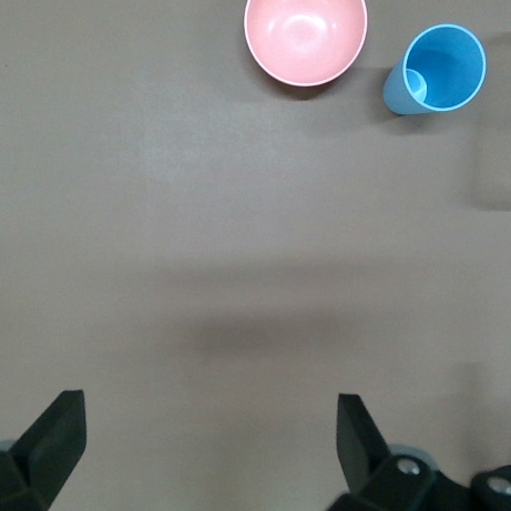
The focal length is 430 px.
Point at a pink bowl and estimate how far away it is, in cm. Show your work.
Pixel: (305, 23)
Endpoints: (245, 32), (365, 32)
Apparent size = 365 - 245 = 120 px
Real size ≈ 13.3 cm
Distance = focal length * real size / apparent size = 430 * 13.3 / 120 = 47.7 cm
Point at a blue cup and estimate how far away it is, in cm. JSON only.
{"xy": [438, 75], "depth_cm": 49.3}
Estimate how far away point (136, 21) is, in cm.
51.5
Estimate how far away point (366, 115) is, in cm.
53.2
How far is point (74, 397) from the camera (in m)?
0.144
